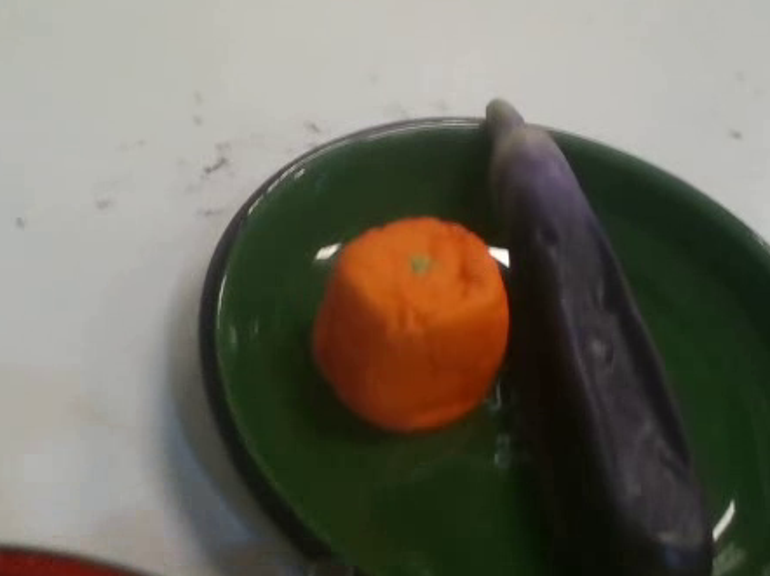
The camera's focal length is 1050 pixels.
depth of the eggplant
A: 6.2 inches
B: 26.0 inches
C: 12.7 inches
D: 53.3 inches
Answer: C
Tell me if the orange would slide into a 4 inches opening without touching the sides.
A: No
B: Yes
Answer: B
Tell me the distance from the viewpoint to the orange.
A: 5.7 inches
B: 2.6 inches
C: 12.6 inches
D: 1.2 inches
Answer: C
Tell me the distance between the camera and the green plate.
A: 8.8 inches
B: 19.7 inches
C: 5.9 inches
D: 13.2 inches
Answer: D
